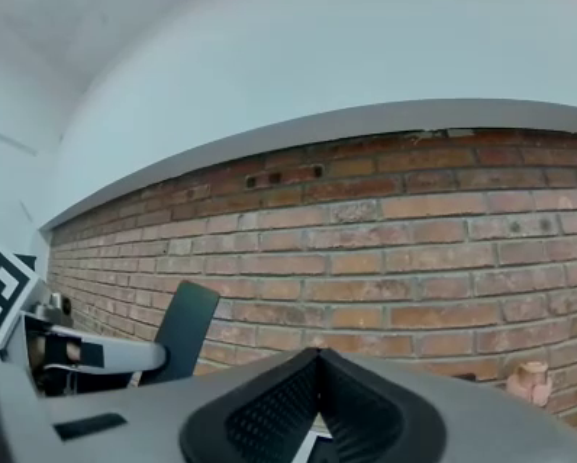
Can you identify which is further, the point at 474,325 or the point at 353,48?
the point at 353,48

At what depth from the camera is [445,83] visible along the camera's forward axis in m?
0.32

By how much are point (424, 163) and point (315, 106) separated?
27.3 cm

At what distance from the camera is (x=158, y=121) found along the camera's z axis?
0.68 meters

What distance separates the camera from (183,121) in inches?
23.89

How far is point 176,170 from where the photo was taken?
2.180ft

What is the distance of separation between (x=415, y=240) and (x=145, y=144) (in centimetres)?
86.2

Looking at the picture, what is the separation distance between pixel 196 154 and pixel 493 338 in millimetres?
828

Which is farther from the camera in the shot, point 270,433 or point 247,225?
point 247,225

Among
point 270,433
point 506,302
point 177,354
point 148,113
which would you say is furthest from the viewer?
point 148,113

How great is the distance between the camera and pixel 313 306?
1.516 ft

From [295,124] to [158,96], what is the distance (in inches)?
27.05

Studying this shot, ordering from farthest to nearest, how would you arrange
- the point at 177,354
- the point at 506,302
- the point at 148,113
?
1. the point at 148,113
2. the point at 506,302
3. the point at 177,354

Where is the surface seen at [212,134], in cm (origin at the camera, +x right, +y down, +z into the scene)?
(-19.4, -24.4, 52.6)

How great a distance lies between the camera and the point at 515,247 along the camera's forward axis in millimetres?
313

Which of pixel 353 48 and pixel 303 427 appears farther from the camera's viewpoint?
pixel 353 48

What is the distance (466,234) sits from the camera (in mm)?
366

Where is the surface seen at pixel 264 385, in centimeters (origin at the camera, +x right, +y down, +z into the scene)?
(-1.0, 5.5, 6.9)

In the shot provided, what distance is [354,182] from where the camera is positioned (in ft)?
1.62

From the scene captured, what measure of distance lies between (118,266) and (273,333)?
2.563ft

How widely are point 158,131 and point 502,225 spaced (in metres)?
0.99

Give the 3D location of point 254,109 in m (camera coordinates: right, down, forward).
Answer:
(-0.085, -0.287, 0.488)

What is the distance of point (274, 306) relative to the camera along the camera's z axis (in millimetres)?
499
